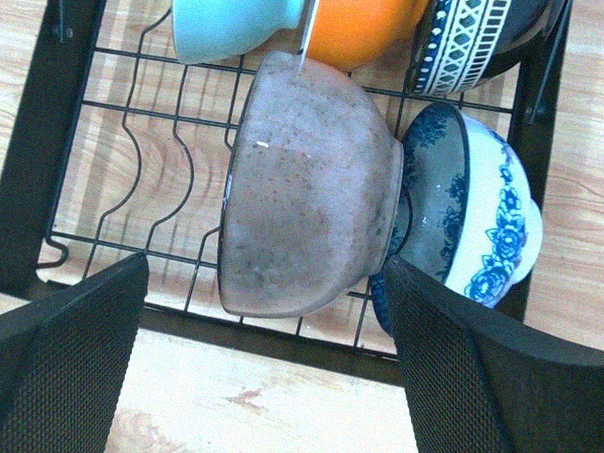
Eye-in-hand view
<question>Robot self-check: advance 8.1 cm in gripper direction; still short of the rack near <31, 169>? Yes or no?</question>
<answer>Yes.</answer>
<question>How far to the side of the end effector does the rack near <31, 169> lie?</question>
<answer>Left: 14.4 cm.</answer>
